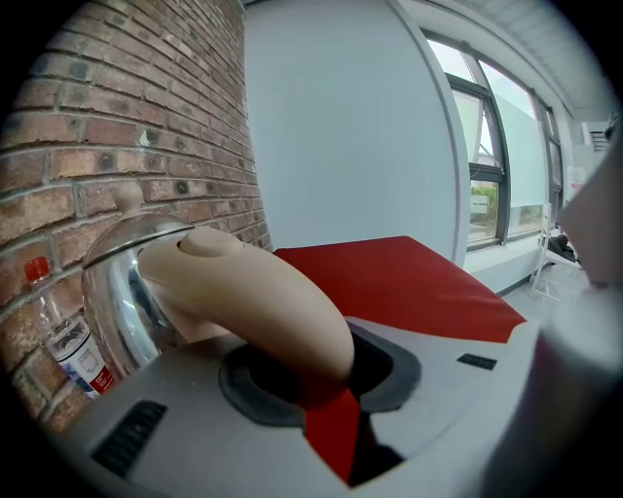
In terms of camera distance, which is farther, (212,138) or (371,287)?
(212,138)

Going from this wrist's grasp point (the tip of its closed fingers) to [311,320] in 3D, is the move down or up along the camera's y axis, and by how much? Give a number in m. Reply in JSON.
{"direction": "up", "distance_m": 0.018}

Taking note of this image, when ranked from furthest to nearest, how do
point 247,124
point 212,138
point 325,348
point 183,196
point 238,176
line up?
point 247,124
point 238,176
point 212,138
point 183,196
point 325,348

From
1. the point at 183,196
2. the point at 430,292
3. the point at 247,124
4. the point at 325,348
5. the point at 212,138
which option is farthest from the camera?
the point at 247,124

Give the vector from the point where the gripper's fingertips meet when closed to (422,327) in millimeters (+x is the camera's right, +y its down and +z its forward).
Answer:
(154, 69, 60)

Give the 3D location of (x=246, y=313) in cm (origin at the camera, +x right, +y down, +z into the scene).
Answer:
(-2.9, 3.0, 5.8)

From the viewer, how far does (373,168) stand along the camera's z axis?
0.580 m

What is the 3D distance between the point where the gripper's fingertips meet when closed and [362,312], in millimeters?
157

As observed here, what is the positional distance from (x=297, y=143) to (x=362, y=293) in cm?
64.9

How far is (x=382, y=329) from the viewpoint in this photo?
0.262 feet

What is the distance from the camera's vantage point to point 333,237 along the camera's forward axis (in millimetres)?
690

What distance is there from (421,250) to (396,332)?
1.498ft

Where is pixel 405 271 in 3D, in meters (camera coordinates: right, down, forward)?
(0.226, 0.066, 0.321)

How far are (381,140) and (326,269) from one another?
0.610m

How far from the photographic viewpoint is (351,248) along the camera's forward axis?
0.544 meters

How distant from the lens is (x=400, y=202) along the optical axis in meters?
0.610

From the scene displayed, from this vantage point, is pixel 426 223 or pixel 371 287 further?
pixel 426 223

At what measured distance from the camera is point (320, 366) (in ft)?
0.206

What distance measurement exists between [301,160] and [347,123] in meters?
0.270

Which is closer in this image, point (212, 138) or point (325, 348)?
point (325, 348)

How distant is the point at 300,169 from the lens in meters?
0.613

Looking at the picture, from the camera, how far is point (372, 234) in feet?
2.192

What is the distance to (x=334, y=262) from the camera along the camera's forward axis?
45.1 centimetres

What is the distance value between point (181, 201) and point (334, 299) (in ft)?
1.302

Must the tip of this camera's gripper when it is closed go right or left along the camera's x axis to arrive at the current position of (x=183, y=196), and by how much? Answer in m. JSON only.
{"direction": "left", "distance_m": 0.304}

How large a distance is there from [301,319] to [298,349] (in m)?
0.016

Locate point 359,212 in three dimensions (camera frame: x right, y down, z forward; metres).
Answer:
(0.214, -0.148, 0.644)
